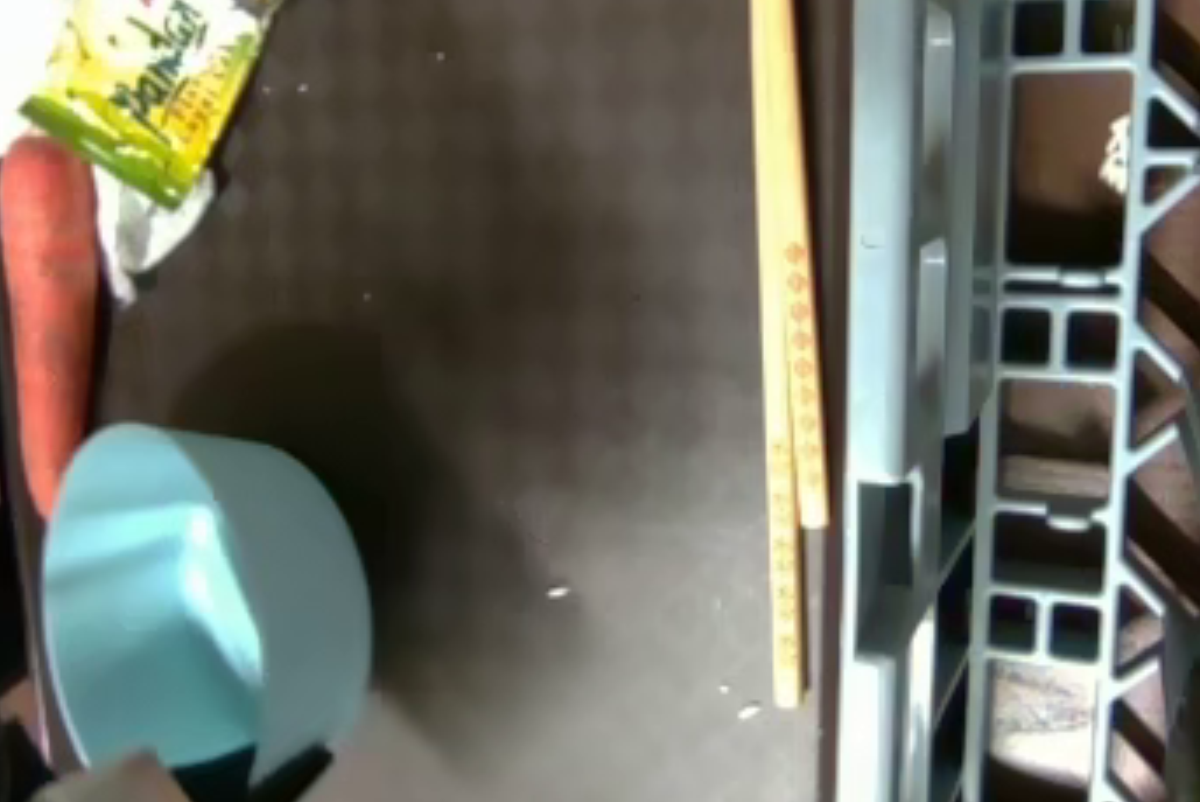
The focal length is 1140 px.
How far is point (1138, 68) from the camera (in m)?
0.231
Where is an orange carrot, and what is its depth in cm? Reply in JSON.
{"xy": [50, 257], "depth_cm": 35.7}
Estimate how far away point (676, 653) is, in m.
0.312
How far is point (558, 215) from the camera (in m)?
0.307
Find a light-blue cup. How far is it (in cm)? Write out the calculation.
Position in the image: (204, 607)
Edges: (44, 586), (367, 619)
Span in pixels = √((367 - 44)² + (619 - 586)²) = 325 px
Physical span ≈ 9.8 cm
Depth = focal length · physical span / span in pixels = 1140 · 9.8 / 325 = 34.4 cm
